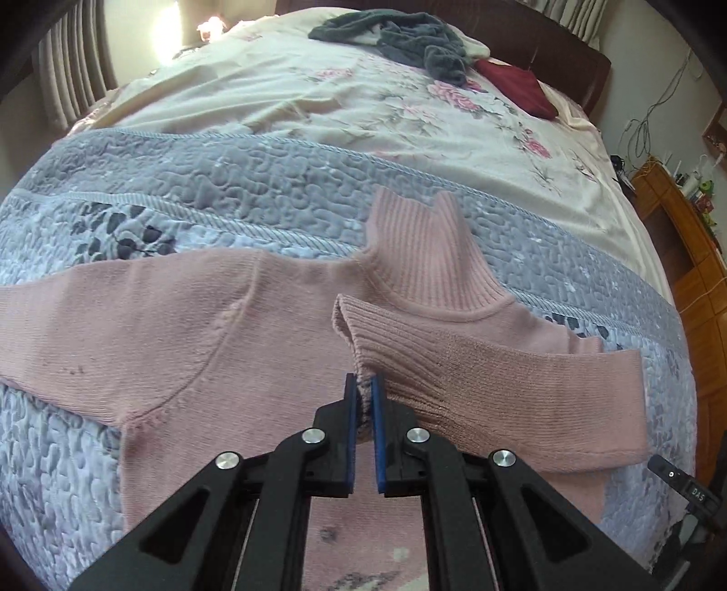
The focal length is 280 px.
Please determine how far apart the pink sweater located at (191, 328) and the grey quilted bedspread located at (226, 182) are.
roughly 6.8 inches
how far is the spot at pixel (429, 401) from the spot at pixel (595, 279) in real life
roughly 15.7 inches
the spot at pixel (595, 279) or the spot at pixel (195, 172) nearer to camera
the spot at pixel (195, 172)
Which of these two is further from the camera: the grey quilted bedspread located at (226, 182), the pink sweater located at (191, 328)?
the grey quilted bedspread
